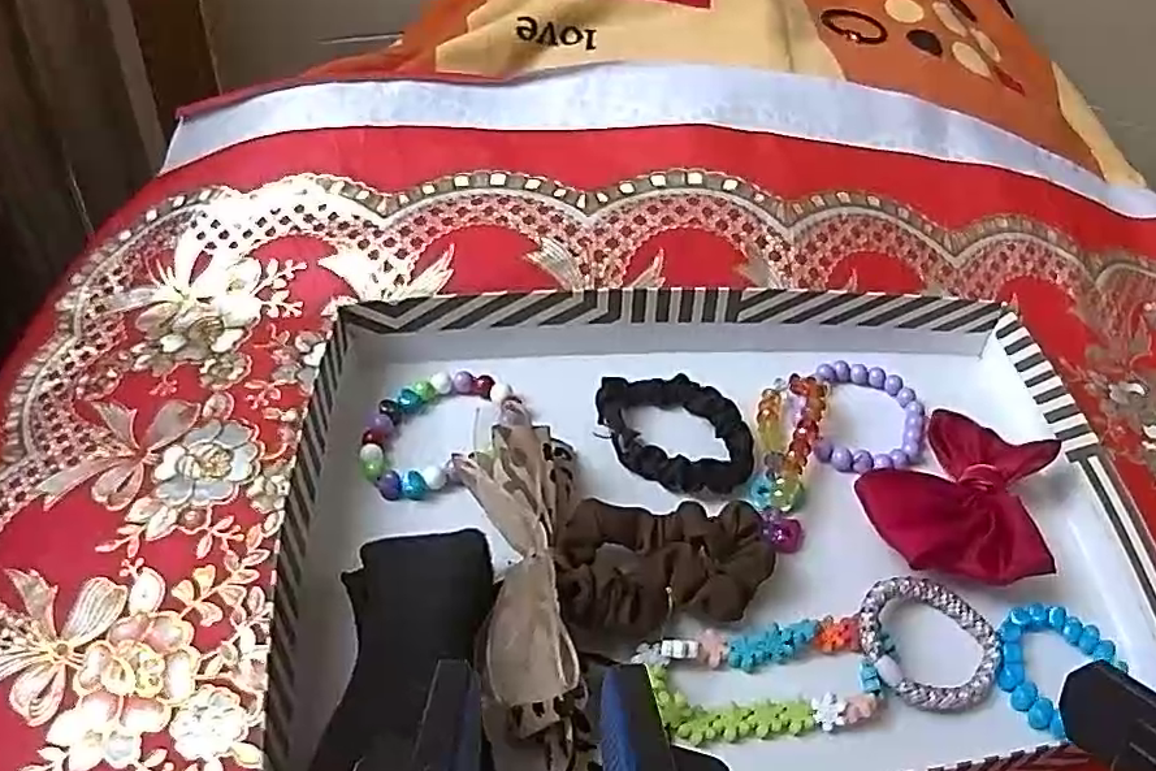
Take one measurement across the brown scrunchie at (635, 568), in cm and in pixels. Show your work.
True span ~ 7.6 cm
Opposite edges: (557, 568), (772, 573)
Span in pixels = sqrt((772 - 557)**2 + (573 - 568)**2) = 215 px
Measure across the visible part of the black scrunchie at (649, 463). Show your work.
True span ~ 5.8 cm
Opposite edges: (609, 434), (750, 434)
Span in pixels = 750 - 609 = 141 px
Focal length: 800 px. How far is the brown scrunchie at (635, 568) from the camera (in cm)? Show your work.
Depth = focal length * true span / span in pixels = 800 * 7.6 / 215 = 28.3 cm
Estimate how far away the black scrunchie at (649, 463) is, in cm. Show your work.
Depth = focal length * true span / span in pixels = 800 * 5.8 / 141 = 32.9 cm
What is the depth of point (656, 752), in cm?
9.8
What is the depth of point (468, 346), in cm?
36.0
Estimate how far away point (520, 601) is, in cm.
24.7
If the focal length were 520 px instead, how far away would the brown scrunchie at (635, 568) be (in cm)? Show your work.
Depth = focal length * true span / span in pixels = 520 * 7.6 / 215 = 18.4 cm
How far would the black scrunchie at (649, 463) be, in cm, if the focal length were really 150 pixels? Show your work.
Depth = focal length * true span / span in pixels = 150 * 5.8 / 141 = 6.2 cm
